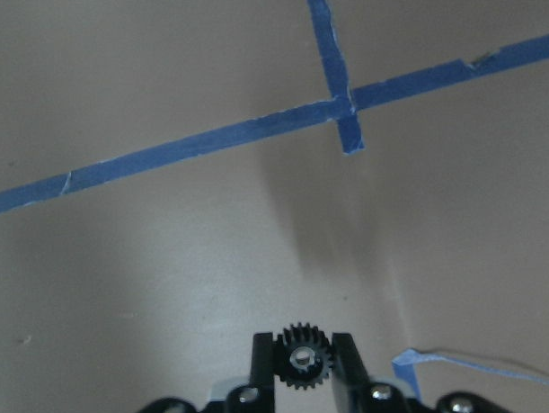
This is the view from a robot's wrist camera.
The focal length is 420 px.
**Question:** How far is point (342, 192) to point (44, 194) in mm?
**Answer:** 146 millimetres

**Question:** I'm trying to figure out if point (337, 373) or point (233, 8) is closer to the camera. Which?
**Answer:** point (337, 373)

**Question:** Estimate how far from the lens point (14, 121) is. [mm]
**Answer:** 201 millimetres

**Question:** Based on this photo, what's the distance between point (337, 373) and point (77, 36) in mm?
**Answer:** 183 millimetres

